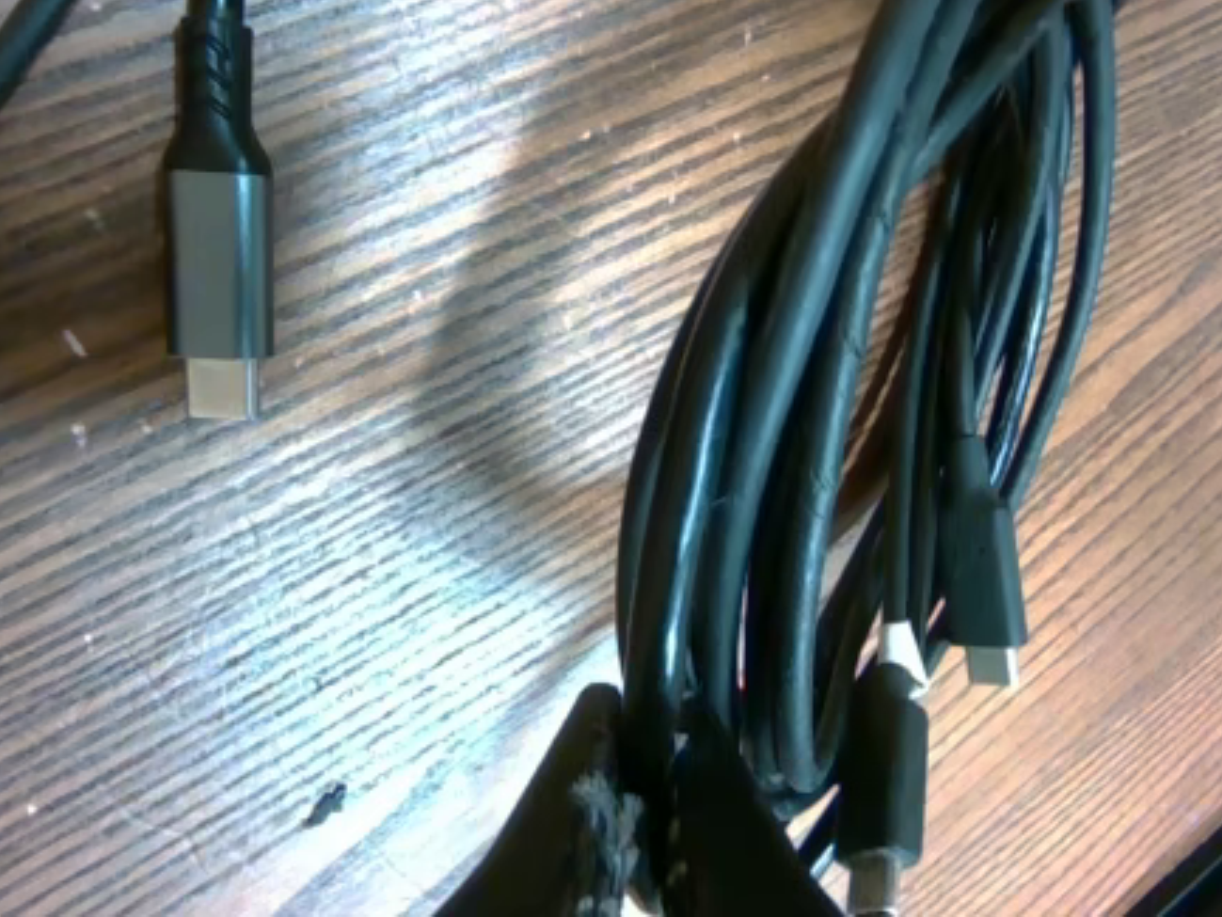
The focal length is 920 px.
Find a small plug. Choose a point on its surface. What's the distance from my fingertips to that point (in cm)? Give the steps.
Where the fingertips would meet: pixel (650, 735), depth ≈ 9.5 cm
Small plug: pixel (986, 610), depth ≈ 14.8 cm
Ahead = object depth - fingertip depth = 14.8 - 9.5 = 5.3 cm
Right of the fingertips ≈ 5.4 cm
Down from the fingertips ≈ -0.1 cm
Distance = √(ahead² + right² + down²) = √(5.3² + 5.4² + (-0.1)²) = 7.6 cm
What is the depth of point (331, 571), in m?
0.126
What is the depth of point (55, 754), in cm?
11.6
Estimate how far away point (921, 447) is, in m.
0.154
